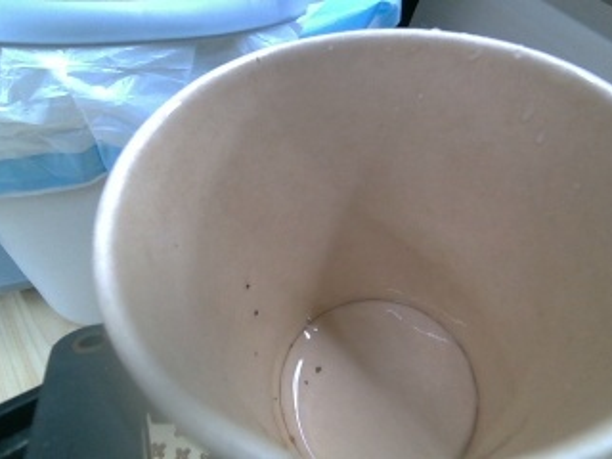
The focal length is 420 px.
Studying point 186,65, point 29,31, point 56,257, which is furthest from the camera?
point 56,257

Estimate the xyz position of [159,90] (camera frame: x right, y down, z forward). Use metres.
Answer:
(-0.055, -0.052, 0.159)

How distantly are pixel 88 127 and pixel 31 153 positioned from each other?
30 millimetres

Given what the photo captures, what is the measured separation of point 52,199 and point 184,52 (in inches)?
4.06

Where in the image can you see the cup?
[400, 238]

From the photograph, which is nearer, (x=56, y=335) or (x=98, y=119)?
(x=98, y=119)

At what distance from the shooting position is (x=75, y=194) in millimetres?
204

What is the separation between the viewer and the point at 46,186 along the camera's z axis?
0.185m

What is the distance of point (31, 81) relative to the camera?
0.471 ft

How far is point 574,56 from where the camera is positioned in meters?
1.201

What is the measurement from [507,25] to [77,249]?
1546 mm

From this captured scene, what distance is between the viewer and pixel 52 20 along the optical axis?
0.458ft

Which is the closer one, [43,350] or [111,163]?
[111,163]

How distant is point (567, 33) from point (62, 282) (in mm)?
1469

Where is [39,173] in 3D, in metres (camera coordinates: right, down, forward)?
(-0.112, -0.024, 0.180)

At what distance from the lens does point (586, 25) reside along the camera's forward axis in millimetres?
1155

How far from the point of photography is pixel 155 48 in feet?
0.507

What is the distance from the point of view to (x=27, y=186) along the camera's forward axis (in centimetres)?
18.2
